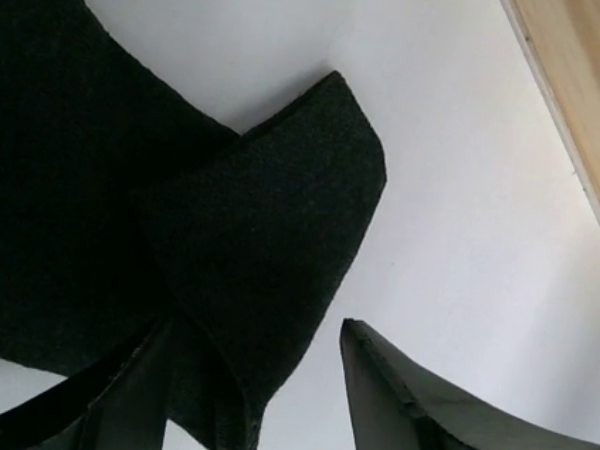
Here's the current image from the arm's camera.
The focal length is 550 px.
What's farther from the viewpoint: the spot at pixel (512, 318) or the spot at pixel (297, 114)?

The spot at pixel (512, 318)

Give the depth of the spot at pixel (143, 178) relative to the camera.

~5.6 inches

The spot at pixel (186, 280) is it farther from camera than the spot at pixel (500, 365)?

No

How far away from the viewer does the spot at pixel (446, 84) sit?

~8.0 inches

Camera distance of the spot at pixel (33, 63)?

~4.6 inches

